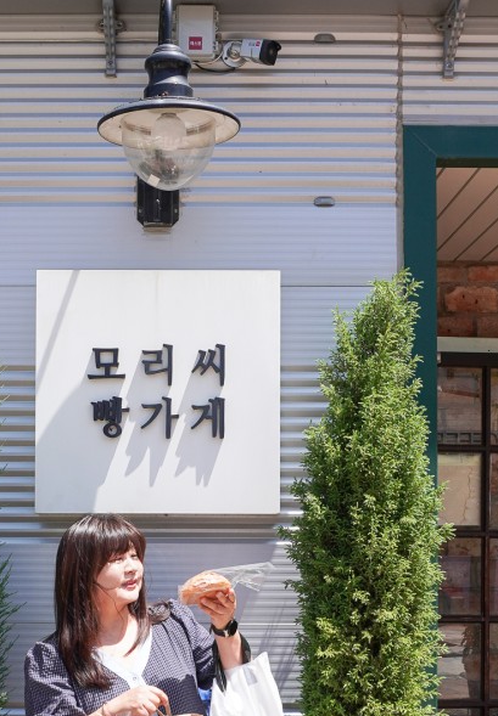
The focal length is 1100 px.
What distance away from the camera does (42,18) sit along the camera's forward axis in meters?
4.32

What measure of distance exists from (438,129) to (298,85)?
58 cm

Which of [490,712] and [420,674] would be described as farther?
[490,712]

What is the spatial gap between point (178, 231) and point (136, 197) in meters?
0.20

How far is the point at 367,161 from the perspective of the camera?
4.36 m

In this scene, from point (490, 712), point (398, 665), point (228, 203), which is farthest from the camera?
point (490, 712)

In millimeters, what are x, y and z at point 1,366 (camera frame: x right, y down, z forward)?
(-941, 33, 4137)

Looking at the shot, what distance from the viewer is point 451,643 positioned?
6232 millimetres

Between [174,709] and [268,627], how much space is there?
2.50 ft

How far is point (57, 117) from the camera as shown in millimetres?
4305

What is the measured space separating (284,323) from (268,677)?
1.40m

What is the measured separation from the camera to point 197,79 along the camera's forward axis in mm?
4338

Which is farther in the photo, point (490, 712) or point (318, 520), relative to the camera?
point (490, 712)

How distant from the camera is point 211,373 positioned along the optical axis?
411 cm

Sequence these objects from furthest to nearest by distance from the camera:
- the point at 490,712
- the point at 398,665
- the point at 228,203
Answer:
the point at 490,712
the point at 228,203
the point at 398,665

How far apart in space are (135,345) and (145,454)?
41 centimetres

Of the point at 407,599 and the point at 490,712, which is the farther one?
the point at 490,712

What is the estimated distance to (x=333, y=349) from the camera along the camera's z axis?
167 inches

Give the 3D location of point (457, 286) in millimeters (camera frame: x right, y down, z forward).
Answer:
(1170, -402, 6329)

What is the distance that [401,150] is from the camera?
14.4 feet

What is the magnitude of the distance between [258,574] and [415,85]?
2.01 metres

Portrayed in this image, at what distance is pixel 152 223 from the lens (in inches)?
165

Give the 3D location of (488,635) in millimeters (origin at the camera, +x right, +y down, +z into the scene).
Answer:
(1339, 1558, 6216)
